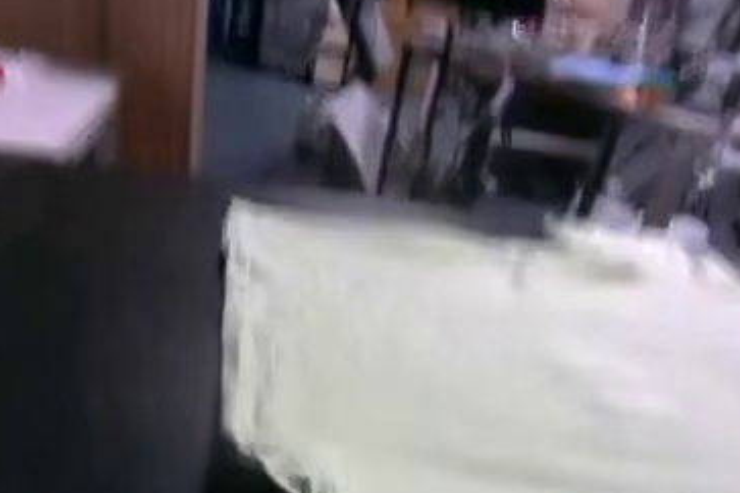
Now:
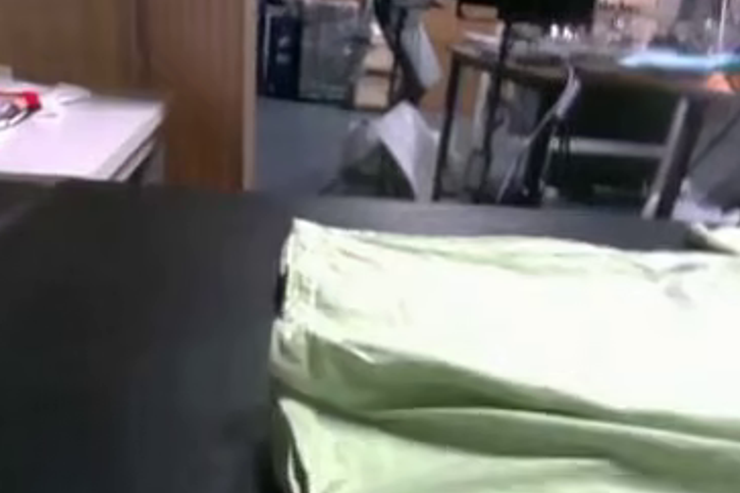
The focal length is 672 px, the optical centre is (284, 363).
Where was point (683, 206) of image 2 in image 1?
[606, 204]
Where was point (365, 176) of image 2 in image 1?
[316, 153]
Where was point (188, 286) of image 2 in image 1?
[131, 252]
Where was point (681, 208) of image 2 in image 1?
[603, 206]
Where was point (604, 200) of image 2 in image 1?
[538, 192]
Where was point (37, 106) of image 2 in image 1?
[1, 75]
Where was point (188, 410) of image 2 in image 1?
[125, 343]
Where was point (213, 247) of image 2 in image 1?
[153, 221]
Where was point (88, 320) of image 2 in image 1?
[51, 274]
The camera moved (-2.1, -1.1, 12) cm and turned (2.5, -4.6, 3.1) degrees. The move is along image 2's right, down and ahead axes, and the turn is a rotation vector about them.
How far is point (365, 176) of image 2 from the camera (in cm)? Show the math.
In image 1: (316, 153)
Lens distortion: small
With the camera's turn undone = (316, 153) rotated by (-2.5, 4.6, -3.1) degrees = (359, 181)
Parallax in x = 359 − 365 = -6 px, too small to triangulate
Depth by eye ≈ 371.5 cm
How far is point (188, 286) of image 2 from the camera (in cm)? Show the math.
In image 1: (131, 252)
Lens distortion: small
With the camera's turn undone = (131, 252) rotated by (-2.5, 4.6, -3.1) degrees = (183, 290)
Parallax in x = 183 − 188 = -5 px, too small to triangulate
Depth by eye ≈ 40.2 cm
